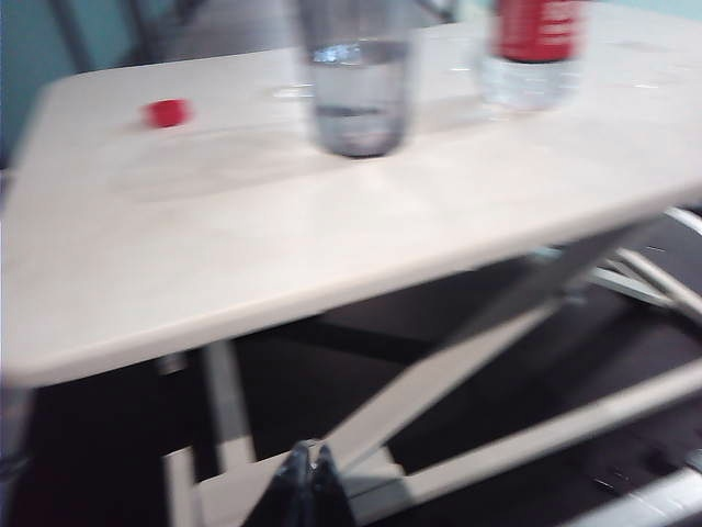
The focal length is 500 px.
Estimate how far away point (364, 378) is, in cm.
59.0
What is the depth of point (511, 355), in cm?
60.4
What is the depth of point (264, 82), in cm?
50.5
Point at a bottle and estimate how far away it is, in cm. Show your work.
Location: (528, 71)
Endpoints: (488, 53), (574, 55)
Apparent size = √((574 − 488)² + (55 − 53)²) = 86 px
True size ≈ 6.7 cm
Depth = focal length × true size / apparent size = 500 × 6.7 / 86 = 39.0 cm
